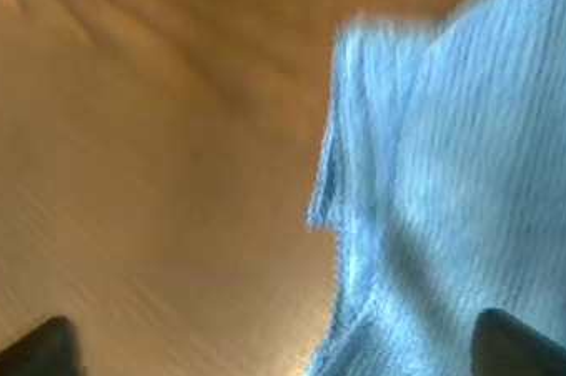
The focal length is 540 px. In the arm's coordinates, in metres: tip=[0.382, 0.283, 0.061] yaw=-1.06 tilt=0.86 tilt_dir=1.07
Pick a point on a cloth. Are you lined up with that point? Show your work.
Cloth: pixel (560, 175)
Where the gripper would land if it went straight down: (379, 340)
Offset right in the picture ≈ 0.048 m
Offset up in the picture ≈ 0.038 m
Picture right, in the arm's axes = (cos(yaw), sin(yaw)) = (cos(-1.06), sin(-1.06)) = (0.489, -0.872)
Picture up, in the arm's axes = (-sin(yaw), cos(yaw)) = (0.872, 0.489)
Move = offset right · picture right + offset up · picture up = 0.048 · (0.489, -0.872) + 0.038 · (0.872, 0.489) = (0.057, -0.023) m
Goal = tip + move = (0.382, 0.283) + (0.057, -0.023) = (0.439, 0.260) m
Length of the move = √(0.057² + (-0.023)²) = 0.061 m
Lined up (within 0.02 m)? 0.061 ≥ 0.02, so no
